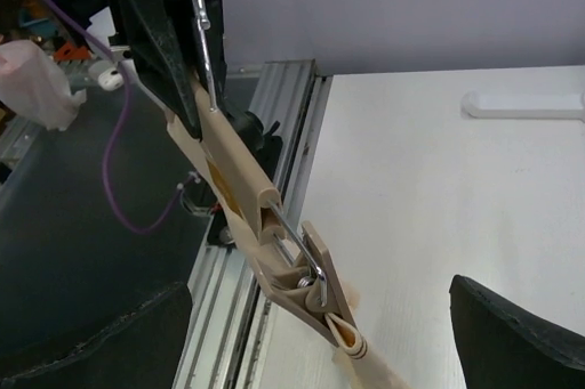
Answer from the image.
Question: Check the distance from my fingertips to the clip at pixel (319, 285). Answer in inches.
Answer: Measured at the fingertips, my distance to the clip at pixel (319, 285) is 0.4 inches.

